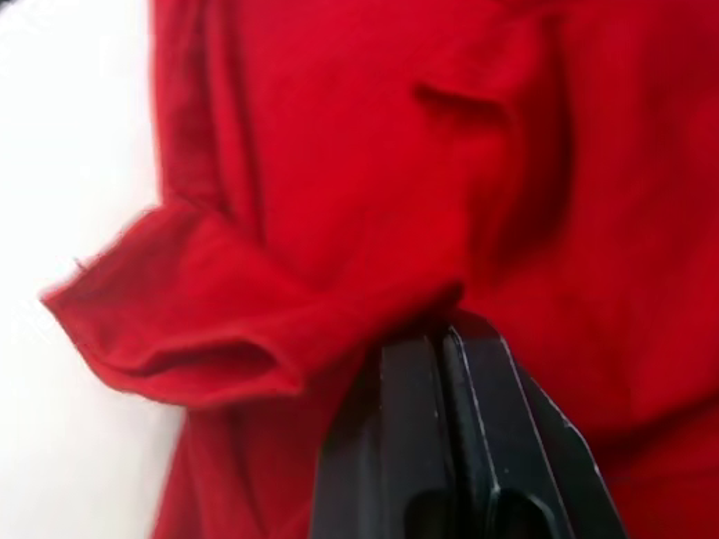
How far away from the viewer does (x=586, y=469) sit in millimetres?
61

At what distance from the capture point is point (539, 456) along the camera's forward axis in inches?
2.36

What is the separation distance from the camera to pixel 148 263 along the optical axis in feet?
0.524

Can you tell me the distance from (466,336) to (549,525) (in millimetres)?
27

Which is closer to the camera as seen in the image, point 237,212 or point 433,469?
point 433,469

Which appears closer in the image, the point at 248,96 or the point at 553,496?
the point at 553,496

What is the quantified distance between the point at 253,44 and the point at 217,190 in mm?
68

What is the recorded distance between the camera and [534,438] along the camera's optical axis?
62mm

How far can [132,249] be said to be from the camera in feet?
0.534

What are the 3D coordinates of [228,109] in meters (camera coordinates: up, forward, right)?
(0.058, 0.198, -0.047)

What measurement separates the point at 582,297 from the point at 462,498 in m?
0.065

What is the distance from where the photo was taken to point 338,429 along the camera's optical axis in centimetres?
6.7

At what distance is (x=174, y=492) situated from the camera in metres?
0.131

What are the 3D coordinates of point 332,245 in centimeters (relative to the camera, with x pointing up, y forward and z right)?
(0.7, 14.9, -0.7)

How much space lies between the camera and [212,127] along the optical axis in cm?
20.2

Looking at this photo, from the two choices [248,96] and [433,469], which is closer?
[433,469]

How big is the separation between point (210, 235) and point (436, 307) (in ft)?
0.331

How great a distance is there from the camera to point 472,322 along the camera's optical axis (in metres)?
0.078

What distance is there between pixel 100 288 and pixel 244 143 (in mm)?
68

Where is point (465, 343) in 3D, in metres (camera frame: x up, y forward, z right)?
(-0.010, 0.073, 0.014)

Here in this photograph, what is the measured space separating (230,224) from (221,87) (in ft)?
0.221
